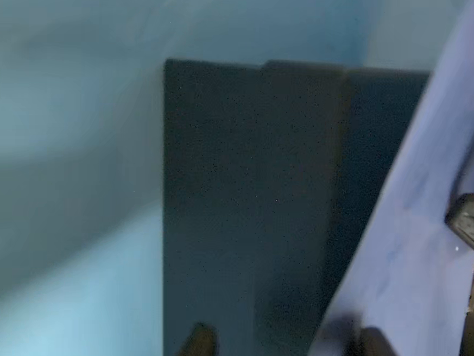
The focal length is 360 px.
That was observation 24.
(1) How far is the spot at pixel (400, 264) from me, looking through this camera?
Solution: 0.110 m
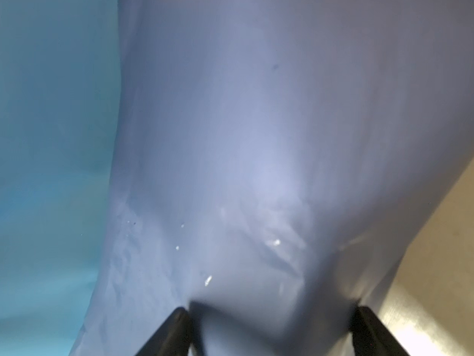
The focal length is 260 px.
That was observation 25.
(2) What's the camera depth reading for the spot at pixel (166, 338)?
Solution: 0.081 m
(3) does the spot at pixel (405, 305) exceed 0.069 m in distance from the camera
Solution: yep
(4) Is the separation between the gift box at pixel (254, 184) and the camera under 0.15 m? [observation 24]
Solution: yep
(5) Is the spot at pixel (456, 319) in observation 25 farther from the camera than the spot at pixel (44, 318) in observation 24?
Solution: nope
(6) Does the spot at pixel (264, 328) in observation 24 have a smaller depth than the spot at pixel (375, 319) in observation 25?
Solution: nope
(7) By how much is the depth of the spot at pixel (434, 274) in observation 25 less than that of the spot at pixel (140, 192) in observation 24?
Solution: 0.038 m
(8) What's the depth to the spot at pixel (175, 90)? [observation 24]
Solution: 0.120 m
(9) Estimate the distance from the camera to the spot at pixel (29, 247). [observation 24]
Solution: 0.114 m
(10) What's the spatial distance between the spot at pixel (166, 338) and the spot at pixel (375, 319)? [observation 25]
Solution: 0.066 m
